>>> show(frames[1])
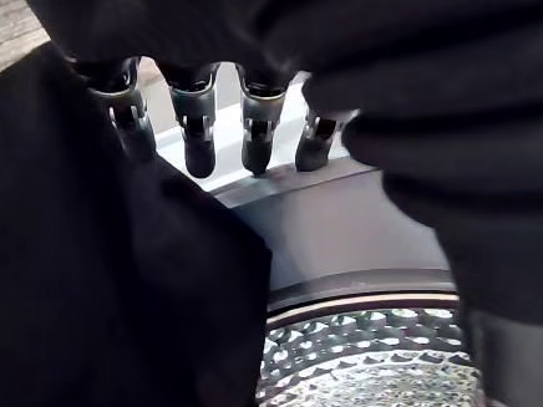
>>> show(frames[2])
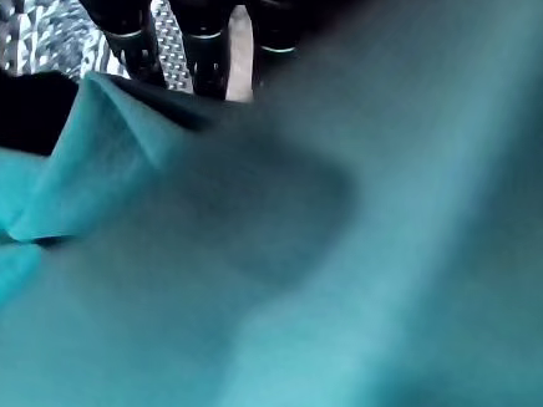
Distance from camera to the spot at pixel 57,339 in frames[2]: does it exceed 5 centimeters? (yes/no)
Yes
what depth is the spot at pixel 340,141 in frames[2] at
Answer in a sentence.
The photo places the spot at pixel 340,141 in frames[2] at a depth of 8.0 centimeters.
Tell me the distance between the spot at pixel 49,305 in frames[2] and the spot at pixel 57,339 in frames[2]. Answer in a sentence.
The spot at pixel 57,339 in frames[2] lies at a distance from the spot at pixel 49,305 in frames[2] of about 0.8 centimeters.
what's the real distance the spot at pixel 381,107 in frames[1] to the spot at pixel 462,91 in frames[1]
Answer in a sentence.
The spot at pixel 462,91 in frames[1] lies at a distance from the spot at pixel 381,107 in frames[1] of about 1.3 centimeters.
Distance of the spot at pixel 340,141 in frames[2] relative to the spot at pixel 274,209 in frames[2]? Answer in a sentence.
The direct distance between the spot at pixel 274,209 in frames[2] and the spot at pixel 340,141 in frames[2] works out to 2.0 centimeters.
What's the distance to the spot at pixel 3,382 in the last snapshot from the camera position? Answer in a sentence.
The spot at pixel 3,382 in the last snapshot lies at roughly 7.4 centimeters from the camera.
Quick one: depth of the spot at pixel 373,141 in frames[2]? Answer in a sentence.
From where the picture was taken, the spot at pixel 373,141 in frames[2] is about 7.8 centimeters away.
